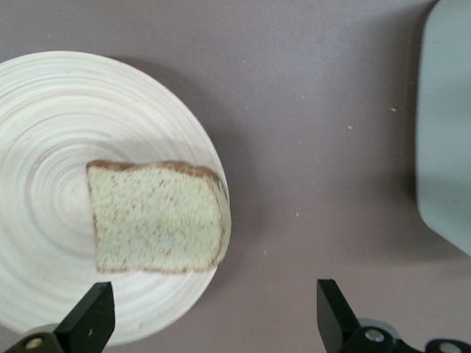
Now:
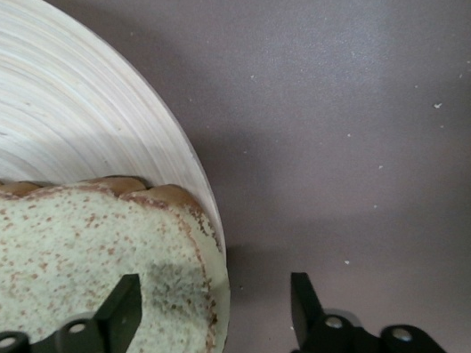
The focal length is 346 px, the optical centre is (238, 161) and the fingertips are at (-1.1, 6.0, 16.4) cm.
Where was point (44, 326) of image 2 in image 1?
[132, 239]
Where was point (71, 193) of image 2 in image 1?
[151, 169]
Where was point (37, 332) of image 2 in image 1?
[127, 242]
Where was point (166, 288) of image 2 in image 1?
[200, 217]
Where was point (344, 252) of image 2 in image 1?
[296, 208]
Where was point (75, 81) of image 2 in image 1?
[154, 110]
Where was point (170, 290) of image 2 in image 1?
[202, 218]
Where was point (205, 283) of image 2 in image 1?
[219, 214]
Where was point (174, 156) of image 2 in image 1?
[205, 151]
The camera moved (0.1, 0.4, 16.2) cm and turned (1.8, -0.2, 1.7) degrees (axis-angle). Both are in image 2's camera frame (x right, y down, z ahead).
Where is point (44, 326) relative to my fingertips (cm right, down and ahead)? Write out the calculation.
In image 1: (132, 239)
Lens distortion: small
Without the rotation = (132, 239) rotated by (-1.8, 0.2, -1.7) degrees = (135, 254)
Disparity in x = 135 - 44 = 91 px
Pixels from centre = 135 - 238 = -103 px
Depth = (focal length × move right - pixels from centre × move ahead) / disparity = (346 × 0.1 - (-103) × 16.2) / 91 = (34.6 - (-1668.6)) / 91 = 1703.2 / 91 = 18.7 cm
Right of the camera ≈ -10.6 cm
Down from the camera ≈ 9.1 cm
Offset = (right, down, depth) - fingertips = (-10.6, 9.1, 18.7) - (-1.1, 6.0, 16.4) = (-9.5, 3.1, 2.3) cm
If I closed now, would that point be between the fingertips? no
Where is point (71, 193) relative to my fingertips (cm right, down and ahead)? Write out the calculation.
In image 1: (151, 169)
Lens distortion: small
Without the rotation = (151, 169) rotated by (-1.8, 0.2, -1.7) degrees = (153, 182)
Disparity in x = 153 - 71 = 82 px
Pixels from centre = 153 - 238 = -85 px
Depth = (focal length × move right - pixels from centre × move ahead) / disparity = (346 × 0.1 - (-85) × 16.2) / 82 = (34.6 - (-1377)) / 82 = 1411.6 / 82 = 17.2 cm
Right of the camera = (x - centre x) × depth / focal length = (71 - 238) × 17.2 / 346 = -8.3 cm
Down from the camera = (y - centre y) × depth / focal length = (193 - 161) × 17.2 / 346 = 1.6 cm
Offset = (right, down, depth) - fingertips = (-8.3, 1.6, 17.2) - (-1.1, 6.0, 16.4) = (-7.2, -4.4, 0.8) cm
If I closed now, would that point be between the fingertips? no
